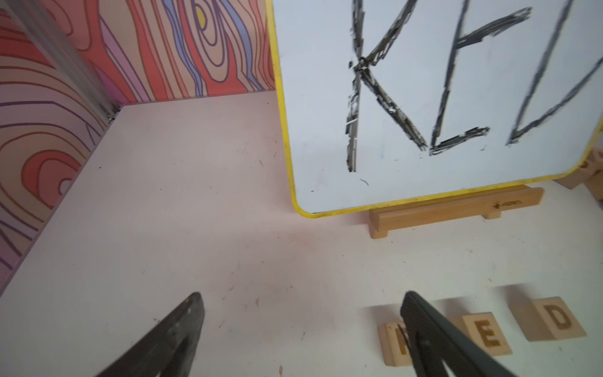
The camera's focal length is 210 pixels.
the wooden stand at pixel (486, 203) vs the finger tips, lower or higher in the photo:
Higher.
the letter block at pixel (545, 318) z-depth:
19.4 cm.
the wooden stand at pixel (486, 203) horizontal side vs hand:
Right.
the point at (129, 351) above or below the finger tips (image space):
Below.
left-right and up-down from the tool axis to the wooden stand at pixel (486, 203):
20.4 cm right, then 3.4 cm down.
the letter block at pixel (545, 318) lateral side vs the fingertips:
Right.
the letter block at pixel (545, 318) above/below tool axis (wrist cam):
10.3 cm down.
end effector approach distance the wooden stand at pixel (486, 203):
13.6 cm.
